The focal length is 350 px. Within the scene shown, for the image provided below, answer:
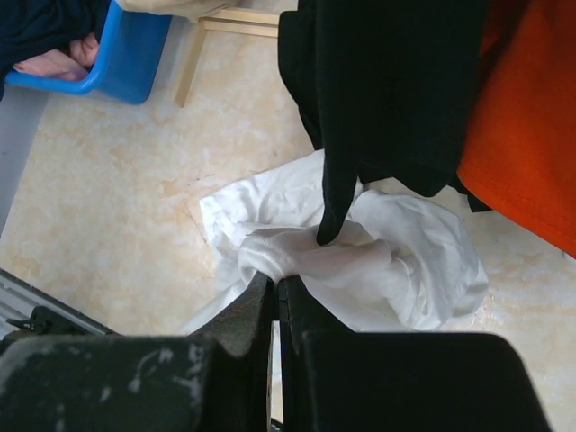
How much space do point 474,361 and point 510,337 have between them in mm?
446

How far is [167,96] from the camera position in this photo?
1.868 ft

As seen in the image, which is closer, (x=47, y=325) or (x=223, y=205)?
(x=223, y=205)

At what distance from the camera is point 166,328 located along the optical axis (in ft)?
1.727

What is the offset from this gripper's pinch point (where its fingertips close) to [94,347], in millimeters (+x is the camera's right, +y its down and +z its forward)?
(-15, -8, -116)

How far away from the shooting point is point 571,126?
13.1 cm

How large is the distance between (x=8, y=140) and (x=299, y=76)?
56.0cm

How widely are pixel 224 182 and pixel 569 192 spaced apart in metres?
0.434

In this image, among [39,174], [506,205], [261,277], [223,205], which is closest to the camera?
[261,277]

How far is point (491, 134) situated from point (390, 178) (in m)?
0.288

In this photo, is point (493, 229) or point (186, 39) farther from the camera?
point (186, 39)

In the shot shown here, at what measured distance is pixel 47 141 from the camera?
64.2cm

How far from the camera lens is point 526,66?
0.136 m

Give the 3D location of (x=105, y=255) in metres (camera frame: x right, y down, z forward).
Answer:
(-0.299, 0.059, 0.575)

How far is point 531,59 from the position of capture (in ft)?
0.437

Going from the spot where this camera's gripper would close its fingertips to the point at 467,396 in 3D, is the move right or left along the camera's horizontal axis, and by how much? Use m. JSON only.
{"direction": "right", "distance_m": 0.020}

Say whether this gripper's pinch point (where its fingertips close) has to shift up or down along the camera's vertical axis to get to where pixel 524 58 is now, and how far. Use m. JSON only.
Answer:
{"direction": "up", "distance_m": 0.083}

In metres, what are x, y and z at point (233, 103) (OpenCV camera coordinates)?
(-0.082, -0.175, 0.531)

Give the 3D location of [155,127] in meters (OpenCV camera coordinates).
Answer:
(-0.216, -0.149, 0.571)

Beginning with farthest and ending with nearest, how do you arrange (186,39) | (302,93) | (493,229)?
(186,39), (302,93), (493,229)

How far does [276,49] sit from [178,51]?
172 millimetres

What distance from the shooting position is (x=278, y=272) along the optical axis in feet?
0.413

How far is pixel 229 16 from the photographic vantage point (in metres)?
0.501

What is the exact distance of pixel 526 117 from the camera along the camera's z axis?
0.478ft

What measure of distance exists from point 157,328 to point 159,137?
29.9cm

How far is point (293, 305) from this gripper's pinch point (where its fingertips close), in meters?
0.055

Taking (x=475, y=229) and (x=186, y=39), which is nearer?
(x=475, y=229)
